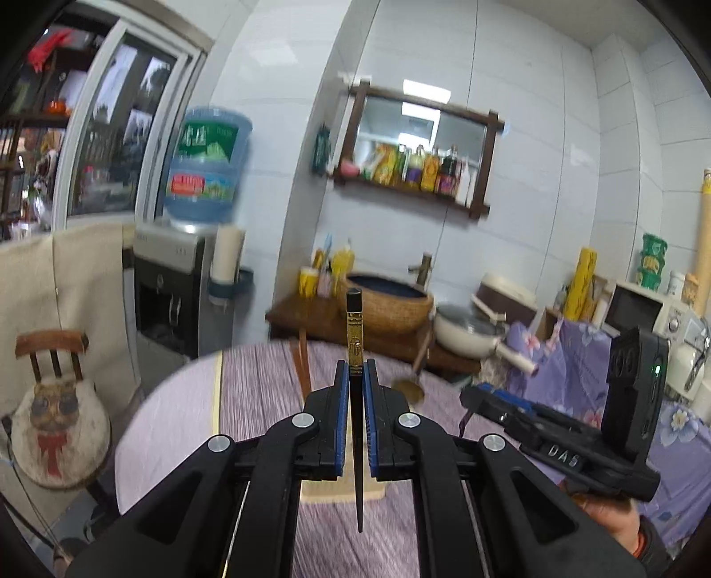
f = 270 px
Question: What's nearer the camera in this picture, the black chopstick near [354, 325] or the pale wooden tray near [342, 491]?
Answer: black chopstick

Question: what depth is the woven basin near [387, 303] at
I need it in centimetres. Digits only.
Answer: 88.3

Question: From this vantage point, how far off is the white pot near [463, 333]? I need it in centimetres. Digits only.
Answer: 84.4

